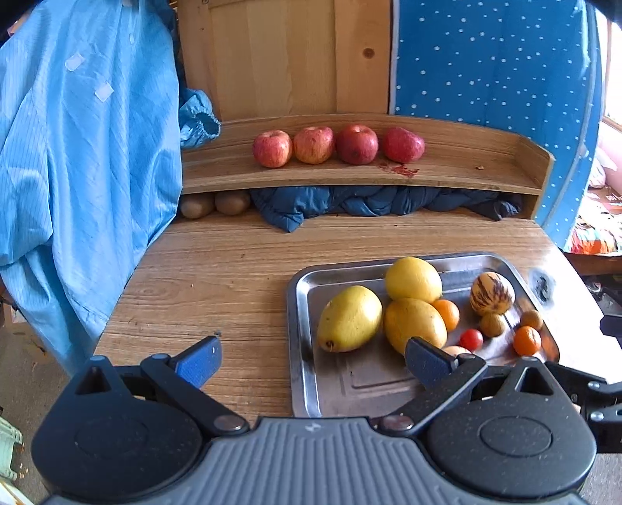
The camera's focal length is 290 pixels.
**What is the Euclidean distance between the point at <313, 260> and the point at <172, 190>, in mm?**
248mm

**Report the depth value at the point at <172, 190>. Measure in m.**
0.398m

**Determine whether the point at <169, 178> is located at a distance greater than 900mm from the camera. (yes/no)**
No

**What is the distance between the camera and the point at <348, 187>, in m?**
0.413m

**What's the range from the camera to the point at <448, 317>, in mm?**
262mm

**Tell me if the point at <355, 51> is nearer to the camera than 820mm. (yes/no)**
Yes

